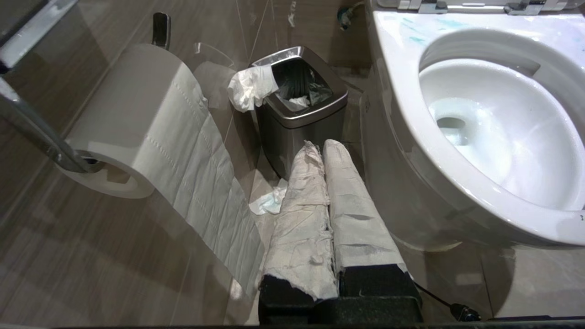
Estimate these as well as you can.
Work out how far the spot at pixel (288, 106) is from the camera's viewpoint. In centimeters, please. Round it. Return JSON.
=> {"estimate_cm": 68}
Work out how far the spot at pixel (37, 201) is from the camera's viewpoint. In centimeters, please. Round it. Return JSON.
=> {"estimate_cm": 22}
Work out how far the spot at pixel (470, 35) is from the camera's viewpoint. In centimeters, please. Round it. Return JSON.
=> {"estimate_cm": 57}
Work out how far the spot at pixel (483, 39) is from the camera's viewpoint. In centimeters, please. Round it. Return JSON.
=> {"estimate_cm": 58}
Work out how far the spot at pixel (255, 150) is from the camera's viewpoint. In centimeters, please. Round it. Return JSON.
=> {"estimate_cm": 91}
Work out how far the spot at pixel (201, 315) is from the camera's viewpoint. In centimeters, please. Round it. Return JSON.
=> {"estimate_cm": 56}
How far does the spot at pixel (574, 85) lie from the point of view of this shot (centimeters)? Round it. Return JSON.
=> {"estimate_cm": 52}
